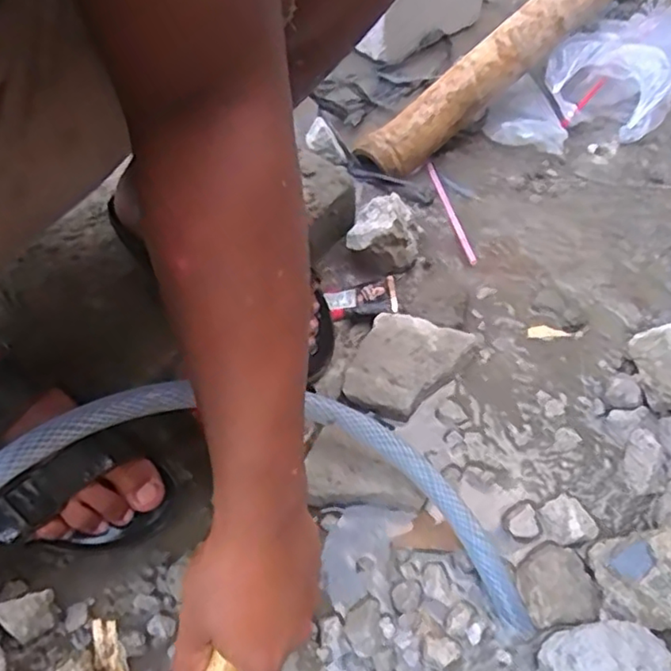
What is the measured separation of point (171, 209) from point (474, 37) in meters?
0.806

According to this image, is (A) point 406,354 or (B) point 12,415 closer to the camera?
(B) point 12,415

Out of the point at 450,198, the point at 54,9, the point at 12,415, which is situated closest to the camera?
the point at 54,9

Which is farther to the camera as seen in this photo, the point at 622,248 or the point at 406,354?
the point at 622,248

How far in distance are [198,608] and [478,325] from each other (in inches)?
14.74

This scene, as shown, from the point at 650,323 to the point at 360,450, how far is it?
32.6cm

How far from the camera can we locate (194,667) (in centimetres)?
35.6

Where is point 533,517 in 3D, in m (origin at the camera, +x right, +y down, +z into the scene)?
(0.157, 0.145, 0.477)

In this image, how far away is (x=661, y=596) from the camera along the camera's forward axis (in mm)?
411

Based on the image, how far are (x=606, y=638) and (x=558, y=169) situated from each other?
555 mm

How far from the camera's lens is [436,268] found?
651 millimetres

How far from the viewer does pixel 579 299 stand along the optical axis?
611 millimetres

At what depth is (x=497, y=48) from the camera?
2.510ft

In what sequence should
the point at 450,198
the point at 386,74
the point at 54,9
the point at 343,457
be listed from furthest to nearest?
the point at 386,74, the point at 450,198, the point at 343,457, the point at 54,9

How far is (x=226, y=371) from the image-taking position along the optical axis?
1.027ft

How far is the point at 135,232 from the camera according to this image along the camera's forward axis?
0.548 m

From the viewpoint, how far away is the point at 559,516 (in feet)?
1.552

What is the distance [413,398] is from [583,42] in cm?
57.2

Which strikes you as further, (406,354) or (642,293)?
(642,293)

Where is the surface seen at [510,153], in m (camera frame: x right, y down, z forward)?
(0.227, -0.234, 0.797)

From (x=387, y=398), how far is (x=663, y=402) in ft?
0.765

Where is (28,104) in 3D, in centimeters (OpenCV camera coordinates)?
(-16.1, -12.1, 33.5)

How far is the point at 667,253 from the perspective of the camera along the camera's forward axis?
66.2cm
